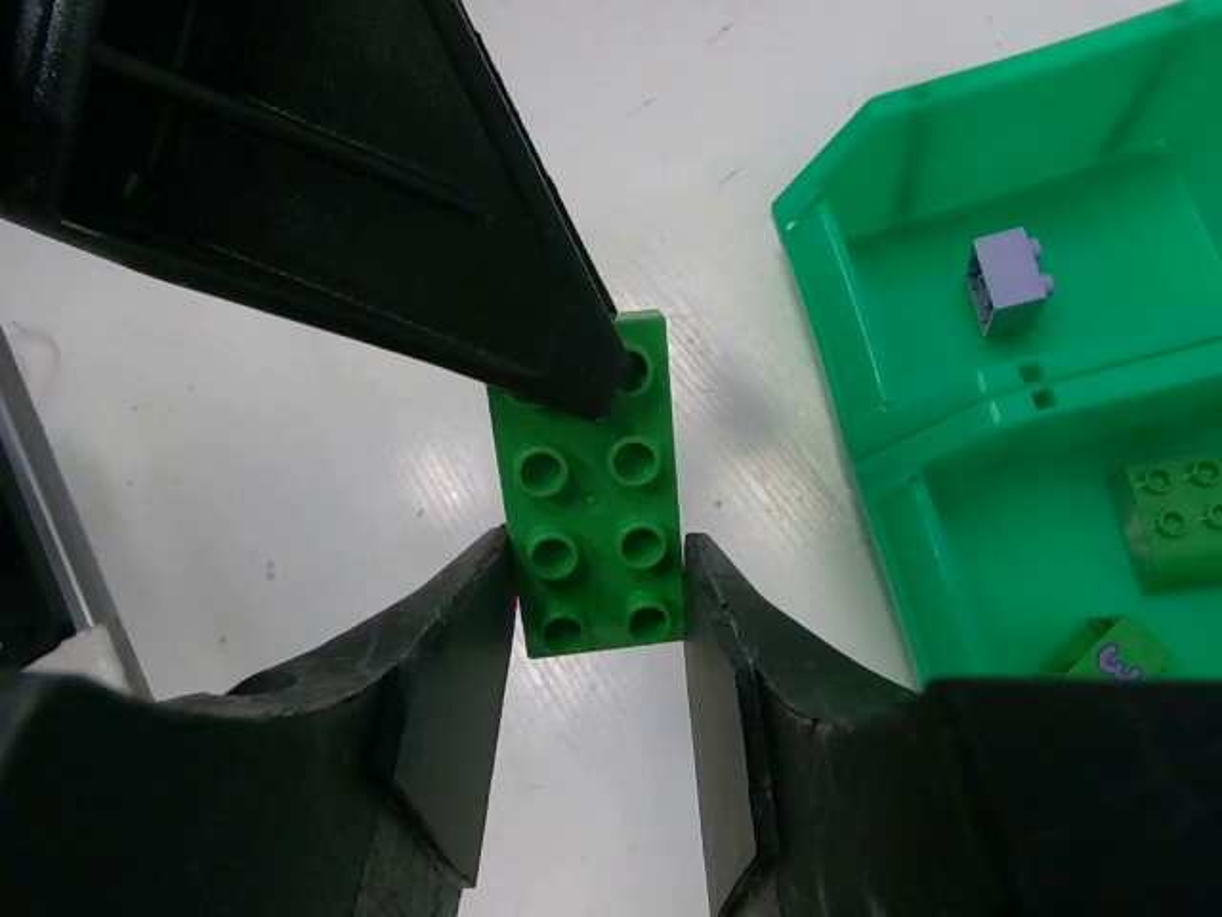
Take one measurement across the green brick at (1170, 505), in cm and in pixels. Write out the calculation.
Physical span ≈ 4.6 cm
Opposite edges: (1164, 460), (1182, 587)
Span in pixels = √((1182 − 1164)² + (587 − 460)²) = 128 px
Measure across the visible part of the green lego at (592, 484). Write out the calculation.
Physical span ≈ 3.2 cm
Opposite edges: (503, 495), (677, 474)
Span in pixels = √((677 − 503)² + (495 − 474)²) = 175 px
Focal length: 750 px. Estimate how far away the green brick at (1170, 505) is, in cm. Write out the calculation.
Distance = focal length × physical span ÷ span in pixels = 750 × 4.6 ÷ 128 = 27.0 cm
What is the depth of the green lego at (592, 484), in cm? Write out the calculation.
Distance = focal length × physical span ÷ span in pixels = 750 × 3.2 ÷ 175 = 13.7 cm
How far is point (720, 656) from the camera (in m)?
0.090
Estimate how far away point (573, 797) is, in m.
0.309
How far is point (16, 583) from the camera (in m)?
0.387
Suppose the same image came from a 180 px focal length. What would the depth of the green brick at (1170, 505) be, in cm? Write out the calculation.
Distance = focal length × physical span ÷ span in pixels = 180 × 4.6 ÷ 128 = 6.5 cm
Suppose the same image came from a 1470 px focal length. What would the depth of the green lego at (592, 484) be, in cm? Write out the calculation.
Distance = focal length × physical span ÷ span in pixels = 1470 × 3.2 ÷ 175 = 26.9 cm
